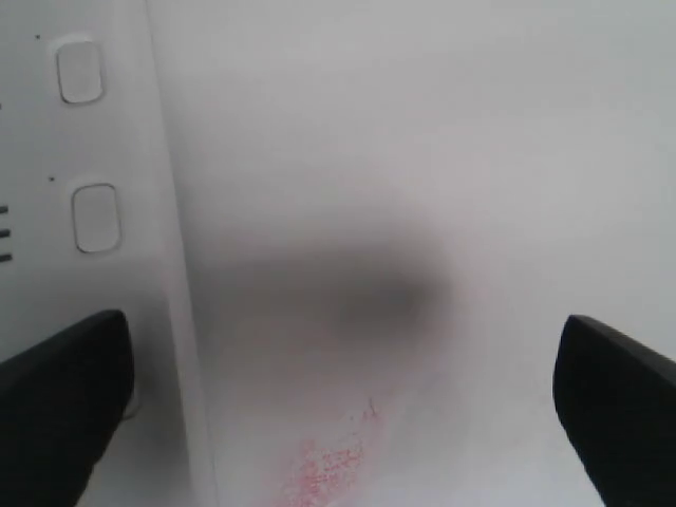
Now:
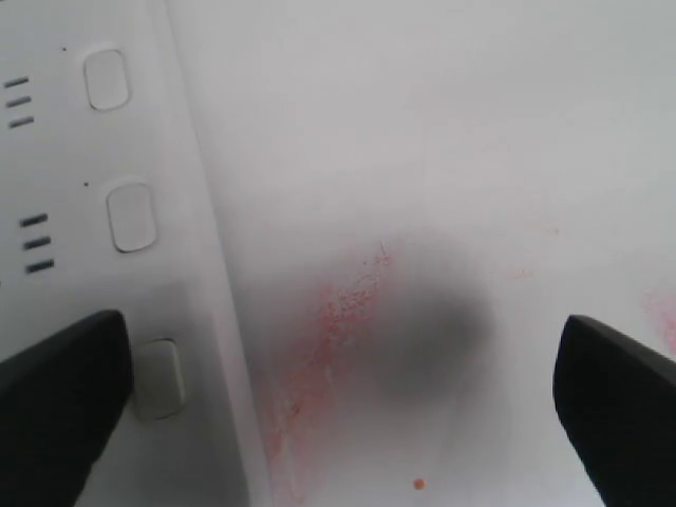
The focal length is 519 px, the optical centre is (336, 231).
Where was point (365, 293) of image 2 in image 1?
[345, 449]
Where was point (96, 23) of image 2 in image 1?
[90, 161]
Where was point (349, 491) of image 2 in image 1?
out of view
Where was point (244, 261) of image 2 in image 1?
[222, 406]
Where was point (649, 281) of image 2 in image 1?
hidden
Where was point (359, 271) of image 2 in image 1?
[340, 426]
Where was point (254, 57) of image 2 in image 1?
[249, 185]
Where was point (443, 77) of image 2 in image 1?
[437, 227]
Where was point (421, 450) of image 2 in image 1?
out of view
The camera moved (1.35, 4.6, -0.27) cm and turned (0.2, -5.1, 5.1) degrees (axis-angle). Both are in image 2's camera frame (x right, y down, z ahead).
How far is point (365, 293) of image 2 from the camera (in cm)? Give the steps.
Match in image 1: (345, 449)
Lens distortion: small
With the camera's turn undone = (345, 449) rotated by (-0.2, 5.1, -5.1) degrees = (411, 449)
Shift in y = 449 − 293 = 156 px
Pixels from centre = 449 − 231 = 218 px
Depth = (focal length × move down − pixels from centre × move ahead) / shift = (519 × 4.6 − 218 × (-0.27)) / 156 = (2387.4 − (-58.86)) / 156 = 2446.26 / 156 = 15.7 cm
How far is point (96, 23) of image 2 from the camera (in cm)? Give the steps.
Match in image 1: (90, 161)
Lens distortion: small
With the camera's turn undone = (90, 161) rotated by (-0.2, 5.1, -5.1) degrees = (140, 185)
Shift in y = 185 − 23 = 162 px
Pixels from centre = 185 − 231 = -46 px
Depth = (focal length × move down − pixels from centre × move ahead) / shift = (519 × 4.6 − (-46) × (-0.27)) / 162 = (2387.4 − 12.42) / 162 = 2374.98 / 162 = 14.7 cm
